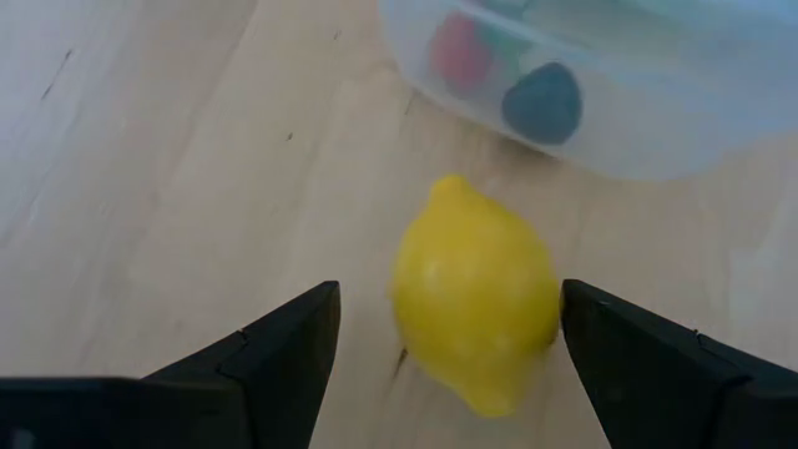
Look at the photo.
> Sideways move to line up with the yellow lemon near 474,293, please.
0.6 cm to the right
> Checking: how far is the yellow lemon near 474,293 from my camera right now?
approximately 9.2 cm
